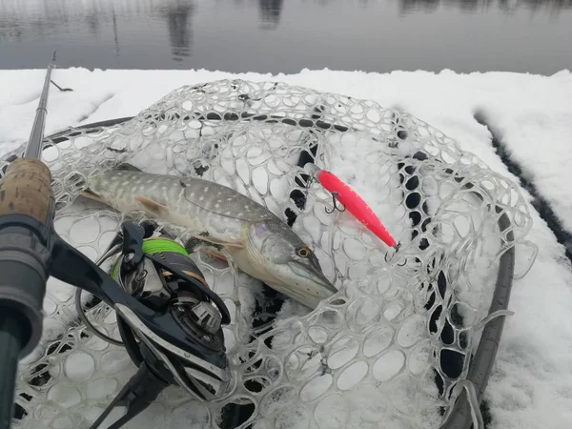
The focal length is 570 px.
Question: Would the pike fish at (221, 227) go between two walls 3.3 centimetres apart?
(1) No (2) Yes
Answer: (1)

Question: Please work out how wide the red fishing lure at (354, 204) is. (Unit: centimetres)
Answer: 1.7 centimetres

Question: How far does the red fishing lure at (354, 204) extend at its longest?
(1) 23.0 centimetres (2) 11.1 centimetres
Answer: (2)

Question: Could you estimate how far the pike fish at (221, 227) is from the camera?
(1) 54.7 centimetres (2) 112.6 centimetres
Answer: (1)

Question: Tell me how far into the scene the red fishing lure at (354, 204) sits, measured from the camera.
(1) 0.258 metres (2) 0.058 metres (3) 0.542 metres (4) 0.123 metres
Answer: (3)

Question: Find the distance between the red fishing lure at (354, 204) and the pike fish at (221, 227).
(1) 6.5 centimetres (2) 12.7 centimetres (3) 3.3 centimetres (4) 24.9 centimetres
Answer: (2)

